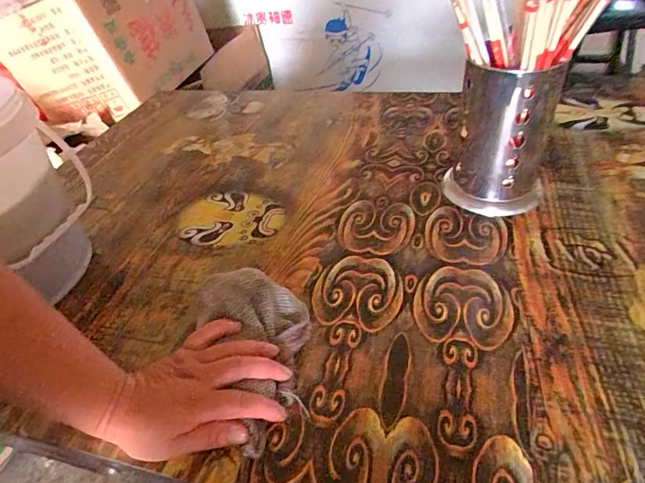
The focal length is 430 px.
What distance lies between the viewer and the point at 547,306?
404mm

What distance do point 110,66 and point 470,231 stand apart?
3.814 feet

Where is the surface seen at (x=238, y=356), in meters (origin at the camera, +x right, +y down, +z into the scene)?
(-0.068, 0.093, 0.348)

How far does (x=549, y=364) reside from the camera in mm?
359

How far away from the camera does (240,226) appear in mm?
544

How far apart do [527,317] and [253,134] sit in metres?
0.522

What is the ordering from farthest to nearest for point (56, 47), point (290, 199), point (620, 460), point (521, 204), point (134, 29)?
point (134, 29) → point (56, 47) → point (290, 199) → point (521, 204) → point (620, 460)

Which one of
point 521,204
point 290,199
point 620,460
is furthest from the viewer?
point 290,199

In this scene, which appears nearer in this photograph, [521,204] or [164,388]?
[164,388]

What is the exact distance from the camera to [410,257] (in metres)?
0.470

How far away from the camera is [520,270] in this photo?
44.1 centimetres

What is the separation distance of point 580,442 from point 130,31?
1.596m

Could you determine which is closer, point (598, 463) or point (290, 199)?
point (598, 463)

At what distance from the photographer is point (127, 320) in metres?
0.441

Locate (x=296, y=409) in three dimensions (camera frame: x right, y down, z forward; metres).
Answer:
(-0.021, 0.135, 0.346)

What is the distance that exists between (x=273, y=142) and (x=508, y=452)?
55.1 centimetres

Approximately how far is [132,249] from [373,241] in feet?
0.957

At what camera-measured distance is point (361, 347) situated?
38.9cm

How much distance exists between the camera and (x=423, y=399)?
34.6cm

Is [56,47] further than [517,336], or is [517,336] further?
[56,47]

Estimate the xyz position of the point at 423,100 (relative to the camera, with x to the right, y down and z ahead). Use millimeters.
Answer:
(181, -252, 767)

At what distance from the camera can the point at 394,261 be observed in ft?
1.539

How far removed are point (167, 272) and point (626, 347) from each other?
0.454 meters
